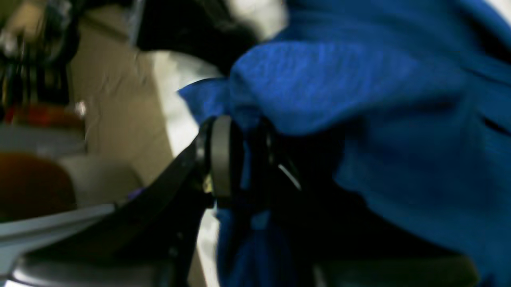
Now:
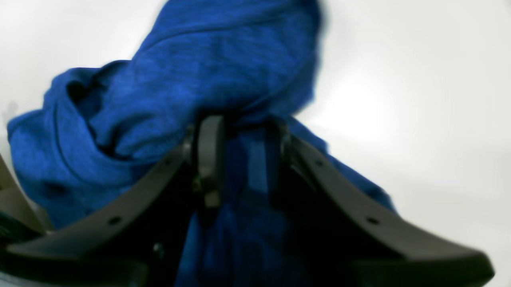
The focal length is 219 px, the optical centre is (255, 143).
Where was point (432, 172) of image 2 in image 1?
out of view
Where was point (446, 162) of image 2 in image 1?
out of view
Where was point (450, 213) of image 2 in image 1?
out of view
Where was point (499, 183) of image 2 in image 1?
out of view
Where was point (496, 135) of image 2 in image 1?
out of view
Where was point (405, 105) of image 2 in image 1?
out of view
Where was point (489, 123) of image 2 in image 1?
out of view
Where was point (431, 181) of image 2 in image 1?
out of view
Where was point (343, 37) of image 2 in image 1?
out of view
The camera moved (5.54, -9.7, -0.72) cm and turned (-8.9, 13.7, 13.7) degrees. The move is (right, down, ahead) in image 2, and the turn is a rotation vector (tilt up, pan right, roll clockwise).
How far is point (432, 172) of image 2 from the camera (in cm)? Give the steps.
In image 1: out of view, so can't triangulate
Depth by eye ≈ 11.7 cm
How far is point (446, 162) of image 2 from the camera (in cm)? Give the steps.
In image 1: out of view, so can't triangulate
Depth by eye ≈ 11.5 cm
